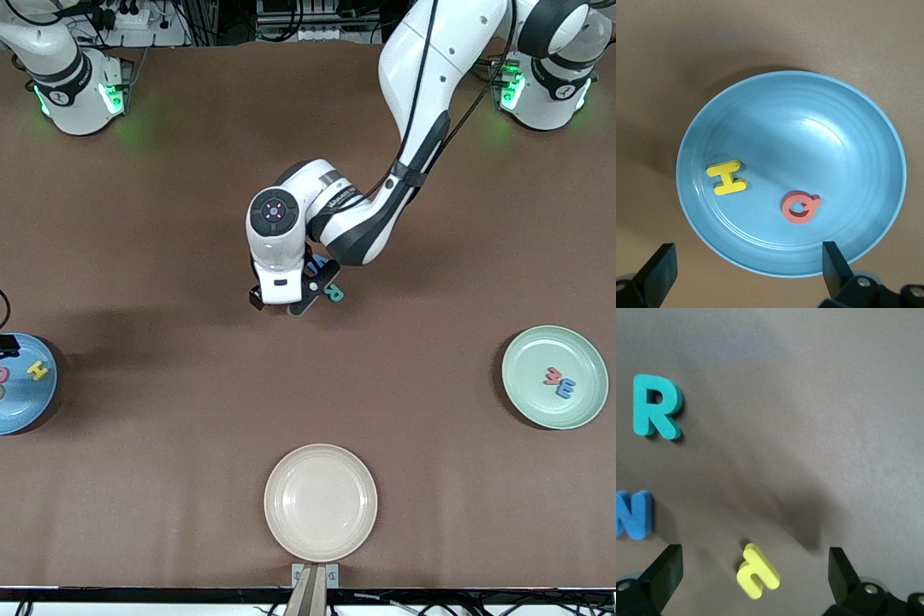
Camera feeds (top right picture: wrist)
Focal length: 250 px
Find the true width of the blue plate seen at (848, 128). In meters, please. 0.193 meters
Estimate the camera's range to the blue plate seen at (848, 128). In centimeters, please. 21.3 centimeters
